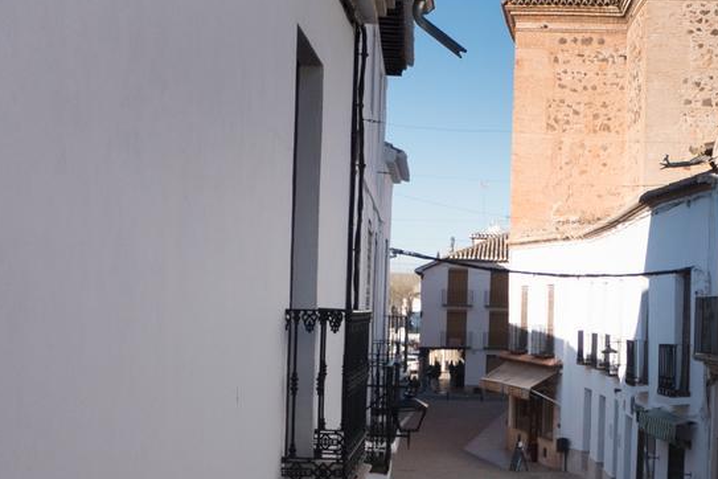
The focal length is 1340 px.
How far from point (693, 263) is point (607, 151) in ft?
59.3

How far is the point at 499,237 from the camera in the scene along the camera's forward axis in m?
65.6

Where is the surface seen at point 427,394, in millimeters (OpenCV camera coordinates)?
(3072, 6975, 60218)

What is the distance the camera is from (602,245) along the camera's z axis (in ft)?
103

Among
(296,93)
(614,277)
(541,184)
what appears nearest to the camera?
(296,93)

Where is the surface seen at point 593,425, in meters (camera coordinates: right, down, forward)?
(5.69, 4.53, 32.26)

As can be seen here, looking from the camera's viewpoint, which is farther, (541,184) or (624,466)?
(541,184)

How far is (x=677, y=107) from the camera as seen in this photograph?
32.0 meters

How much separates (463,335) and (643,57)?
32028mm

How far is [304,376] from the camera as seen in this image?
6.56m

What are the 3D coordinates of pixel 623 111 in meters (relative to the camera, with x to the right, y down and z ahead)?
(7.38, -3.59, 37.26)

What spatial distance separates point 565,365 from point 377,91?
22503 millimetres

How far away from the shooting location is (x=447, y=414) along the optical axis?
4932cm

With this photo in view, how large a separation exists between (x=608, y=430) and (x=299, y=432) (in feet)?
79.9

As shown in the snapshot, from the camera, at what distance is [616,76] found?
37993mm

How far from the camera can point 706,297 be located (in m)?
19.5

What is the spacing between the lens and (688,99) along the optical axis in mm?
32055

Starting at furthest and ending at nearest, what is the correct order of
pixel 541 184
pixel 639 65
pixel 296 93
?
pixel 541 184, pixel 639 65, pixel 296 93

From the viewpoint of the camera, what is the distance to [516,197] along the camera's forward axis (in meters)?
40.4

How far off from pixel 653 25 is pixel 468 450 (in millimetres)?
14419

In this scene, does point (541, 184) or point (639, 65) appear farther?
point (541, 184)

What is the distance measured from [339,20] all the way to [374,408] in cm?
231

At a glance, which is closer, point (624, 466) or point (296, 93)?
point (296, 93)
